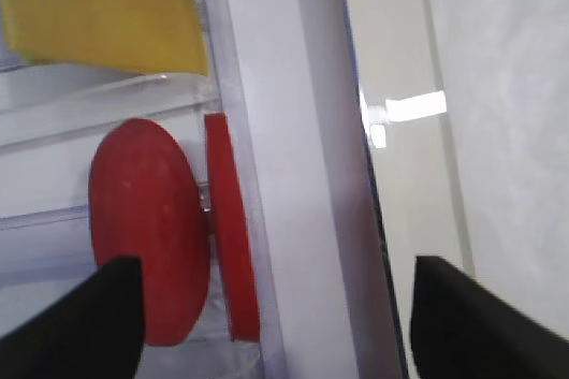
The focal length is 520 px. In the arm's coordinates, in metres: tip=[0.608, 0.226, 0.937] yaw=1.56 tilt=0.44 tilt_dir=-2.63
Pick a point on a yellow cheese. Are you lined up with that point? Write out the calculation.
Yellow cheese: at (97, 2)
Spot straight below the gripper: (335, 236)
Offset right in the image ≈ -0.079 m
Offset up in the image ≈ 0.090 m
Image right, in the arm's axes = (cos(yaw), sin(yaw)) = (cos(1.56), sin(1.56)) = (0.011, 1.000)
Image up, in the arm's axes = (-sin(yaw), cos(yaw)) = (-1.000, 0.011)
Move = offset right × image right + offset up × image up = -0.079 × (0.011, 1.000) + 0.090 × (-1.000, 0.011) = (-0.091, -0.078) m
Target = tip + move = (0.608, 0.226) + (-0.091, -0.078) = (0.517, 0.148) m
Distance to move = √((-0.091)² + (-0.078)²) = 0.120 m
Lined up (within 0.02 m)? 0.120 ≥ 0.02, so no
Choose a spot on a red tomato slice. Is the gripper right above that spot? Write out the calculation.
Red tomato slice: at (144, 199)
Spot straight below the gripper: (335, 236)
Offset right in the image ≈ -0.063 m
Offset up in the image ≈ 0.019 m
Image right, in the arm's axes = (cos(yaw), sin(yaw)) = (cos(1.56), sin(1.56)) = (0.011, 1.000)
Image up, in the arm's axes = (-sin(yaw), cos(yaw)) = (-1.000, 0.011)
Move = offset right × image right + offset up × image up = -0.063 × (0.011, 1.000) + 0.019 × (-1.000, 0.011) = (-0.020, -0.063) m
Target = tip + move = (0.608, 0.226) + (-0.020, -0.063) = (0.588, 0.163) m
Distance to move = √((-0.020)² + (-0.063)²) = 0.066 m
Lined up (within 0.02 m)? 0.066 ≥ 0.02, so no
